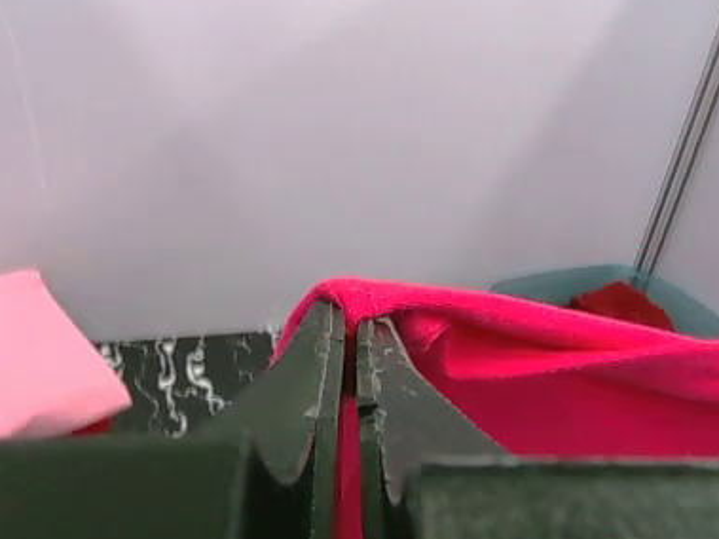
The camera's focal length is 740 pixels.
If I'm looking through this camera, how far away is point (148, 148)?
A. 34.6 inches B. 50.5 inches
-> A.
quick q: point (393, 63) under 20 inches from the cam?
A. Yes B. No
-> B.
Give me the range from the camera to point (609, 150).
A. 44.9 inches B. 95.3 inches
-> A.
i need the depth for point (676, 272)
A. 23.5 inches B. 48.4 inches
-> B.
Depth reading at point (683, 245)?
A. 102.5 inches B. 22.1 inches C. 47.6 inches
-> C.
